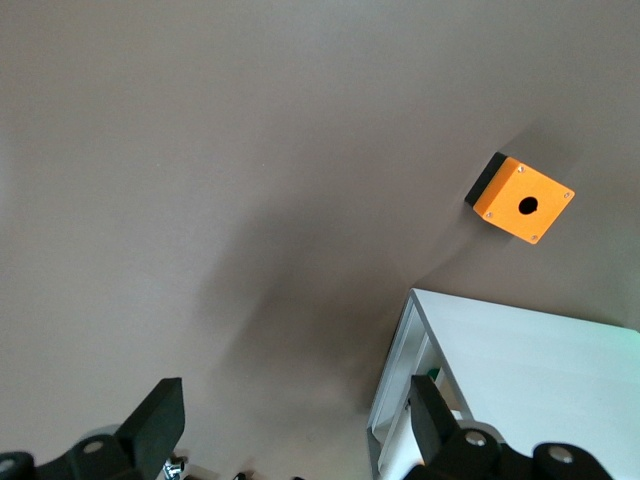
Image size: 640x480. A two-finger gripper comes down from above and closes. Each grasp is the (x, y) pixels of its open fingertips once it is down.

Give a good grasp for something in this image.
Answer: [[498, 229], [535, 163]]

